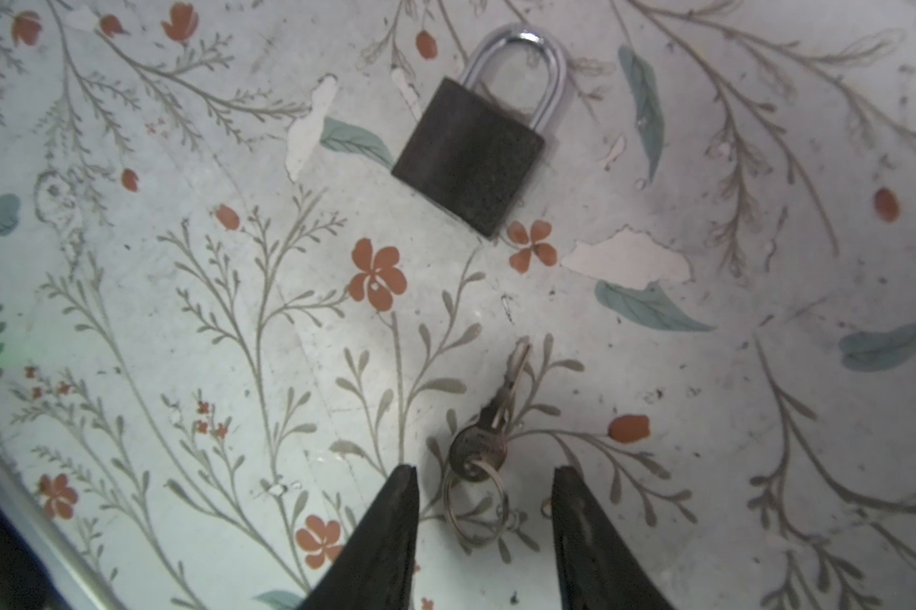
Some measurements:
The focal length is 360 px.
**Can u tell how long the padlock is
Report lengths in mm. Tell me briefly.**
55mm end to end.

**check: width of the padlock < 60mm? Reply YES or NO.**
YES.

